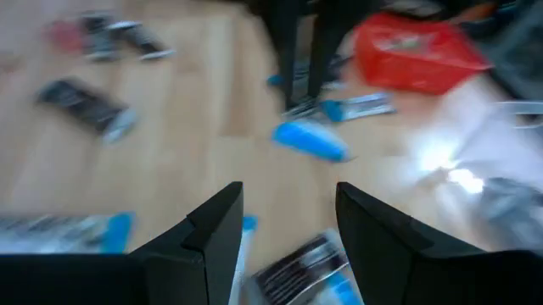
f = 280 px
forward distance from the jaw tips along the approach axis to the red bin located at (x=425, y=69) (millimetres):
261
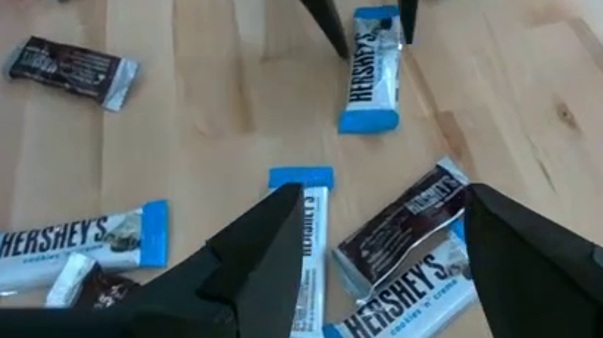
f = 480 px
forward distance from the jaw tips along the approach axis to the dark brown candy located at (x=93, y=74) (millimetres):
182
